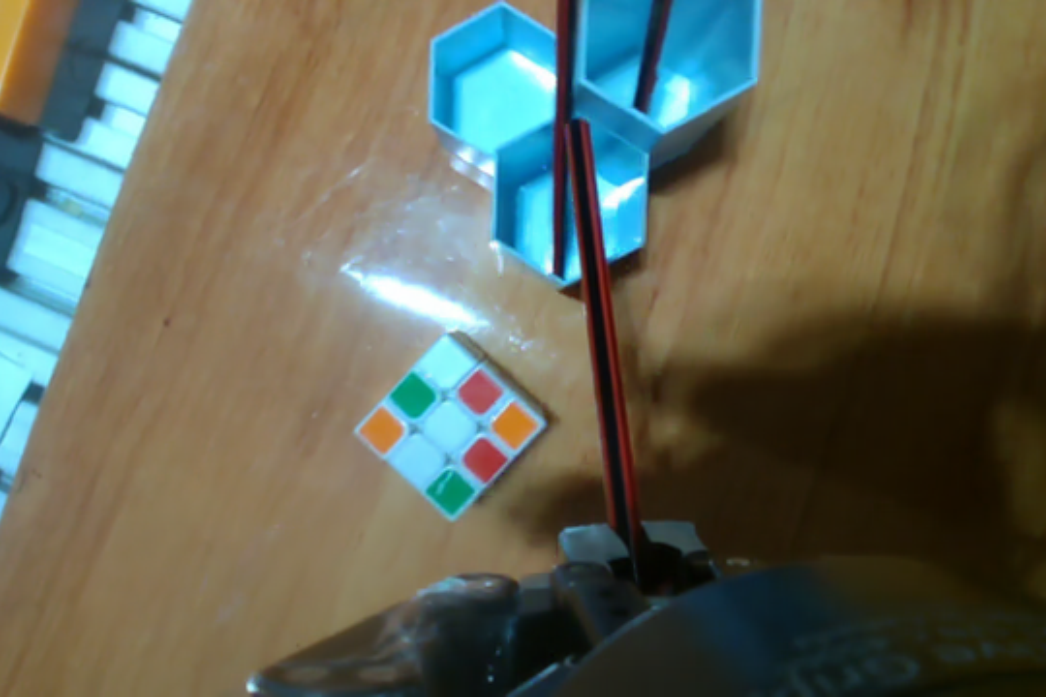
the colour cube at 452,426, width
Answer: 0.058 m.
